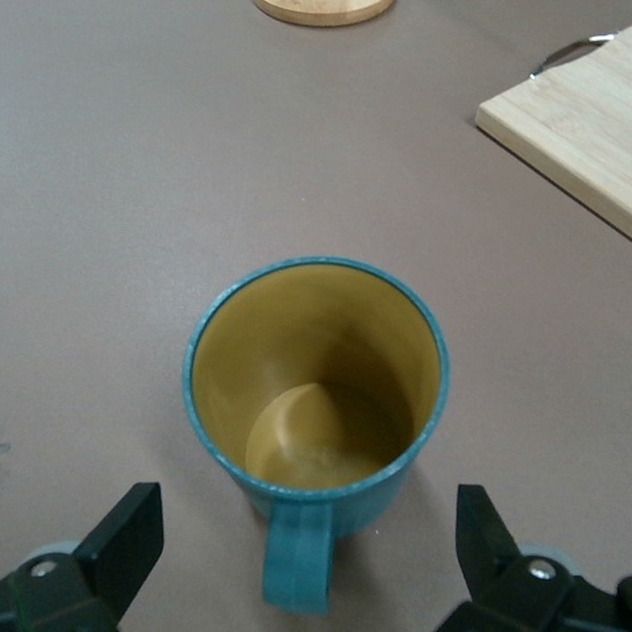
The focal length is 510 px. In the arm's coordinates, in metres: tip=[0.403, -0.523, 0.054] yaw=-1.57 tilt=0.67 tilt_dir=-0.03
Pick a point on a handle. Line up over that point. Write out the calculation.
Handle: pixel (300, 539)
Going straight down, the gripper lands at: (309, 514)
Gap right in the picture ≈ -0.001 m
Gap up in the picture ≈ -0.012 m
Picture right, in the arm's axes = (cos(yaw), sin(yaw)) = (cos(-1.57), sin(-1.57)) = (0.001, -1.000)
Picture up, in the arm's axes = (-sin(yaw), cos(yaw)) = (1.000, 0.001)
Move = gap right × picture right + gap up × picture up = -0.001 × (0.001, -1.000) + (-0.012) × (1.000, 0.001) = (-0.012, 0.001) m
New position = tip + move = (0.403, -0.523) + (-0.012, 0.001) = (0.391, -0.522) m
Distance to move = √((-0.012)² + 0.001²) = 0.012 m
Already lined up (within 0.02 m)? 0.012 < 0.02, so yes
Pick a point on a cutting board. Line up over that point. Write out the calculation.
Cutting board: pixel (595, 121)
Going straight down, the gripper lands at: (309, 514)
Gap right in the picture ≈ 0.193 m
Gap up in the picture ≈ 0.269 m
Picture right, in the arm's axes = (cos(yaw), sin(yaw)) = (cos(-1.57), sin(-1.57)) = (0.001, -1.000)
Picture up, in the arm's axes = (-sin(yaw), cos(yaw)) = (1.000, 0.001)
Move = gap right × picture right + gap up × picture up = 0.193 × (0.001, -1.000) + 0.269 × (1.000, 0.001) = (0.269, -0.193) m
New position = tip + move = (0.403, -0.523) + (0.269, -0.193) = (0.672, -0.716) m
Distance to move = √(0.269² + (-0.193)²) = 0.331 m
Already lined up (within 0.02 m)? 0.331 ≥ 0.02, so no
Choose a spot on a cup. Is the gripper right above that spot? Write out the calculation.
Cup: pixel (315, 369)
Going straight down, the gripper lands at: (309, 514)
Gap right in the picture ≈ 0.000 m
Gap up in the picture ≈ 0.076 m
Picture right, in the arm's axes = (cos(yaw), sin(yaw)) = (cos(-1.57), sin(-1.57)) = (0.001, -1.000)
Picture up, in the arm's axes = (-sin(yaw), cos(yaw)) = (1.000, 0.001)
Move = gap right × picture right + gap up × picture up = 0.000 × (0.001, -1.000) + 0.076 × (1.000, 0.001) = (0.076, 0.000) m
New position = tip + move = (0.403, -0.523) + (0.076, 0.000) = (0.479, -0.523) m
Distance to move = √(0.076² + 0.000²) = 0.076 m
Lined up (within 0.02 m)? 0.076 ≥ 0.02, so no
